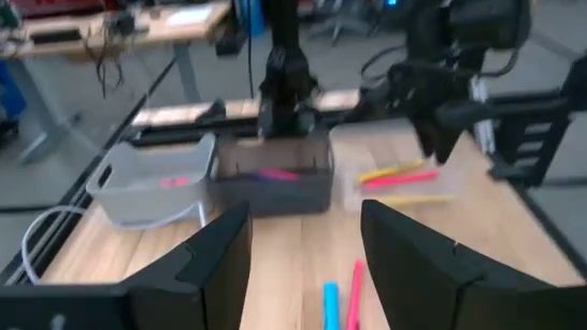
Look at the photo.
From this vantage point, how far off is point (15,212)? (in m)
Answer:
1.971 m
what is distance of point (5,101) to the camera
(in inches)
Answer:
110.8 in
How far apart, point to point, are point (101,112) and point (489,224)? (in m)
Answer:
3.169 m
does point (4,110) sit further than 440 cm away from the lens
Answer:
no
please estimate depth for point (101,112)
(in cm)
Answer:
294.4 cm
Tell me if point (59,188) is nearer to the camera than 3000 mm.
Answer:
yes
